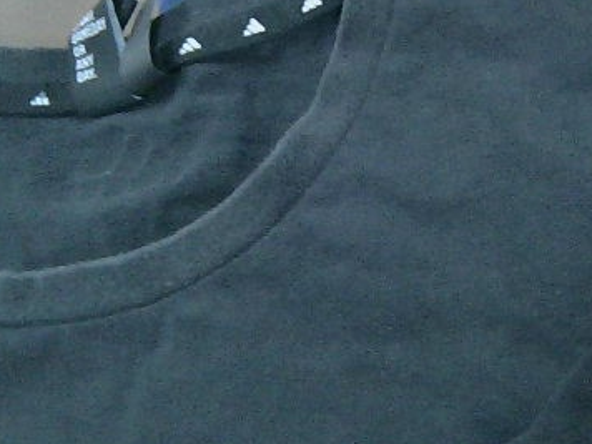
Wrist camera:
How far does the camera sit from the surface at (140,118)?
~23.7 cm.
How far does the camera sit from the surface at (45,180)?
~24.0 cm.
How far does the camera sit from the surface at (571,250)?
~19.7 cm.
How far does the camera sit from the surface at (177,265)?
~21.7 cm.
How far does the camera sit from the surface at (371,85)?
~22.4 cm.
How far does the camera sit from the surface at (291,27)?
~23.1 cm.
